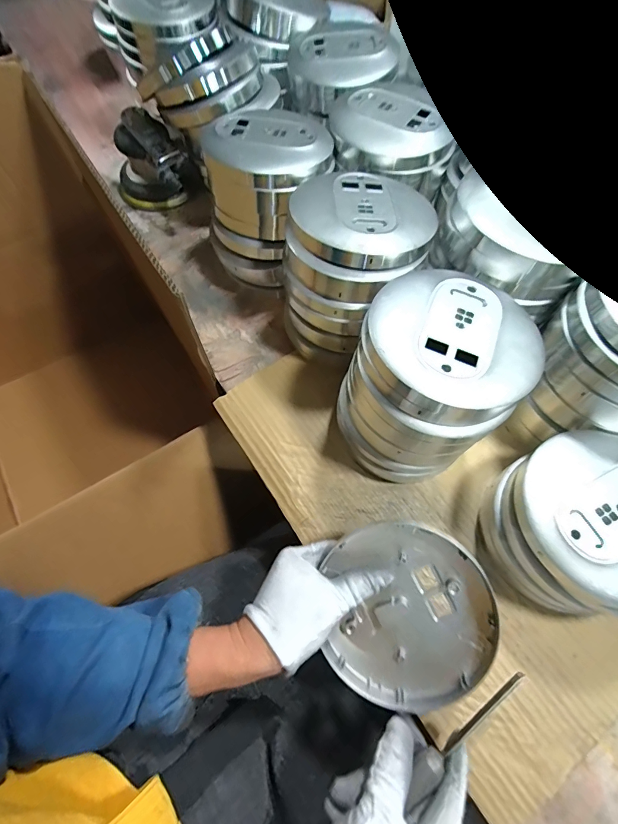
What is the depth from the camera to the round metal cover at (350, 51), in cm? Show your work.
Edge pixels: (288, 55), (399, 55)
Actual size across the line of sight ≈ 13.8 cm
Apparent size = 399 − 288 = 111 px
Focal length ≈ 390 px
Depth = focal length × actual size / apparent size = 390 × 13.8 / 111 = 48.5 cm
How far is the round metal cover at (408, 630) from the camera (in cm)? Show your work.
Edge pixels: (411, 523), (412, 715)
Actual size across the line of sight ≈ 14.9 cm
Apparent size = √((412 − 411)² + (715 − 523)²) = 192 px
Depth = focal length × actual size / apparent size = 390 × 14.9 / 192 = 30.3 cm
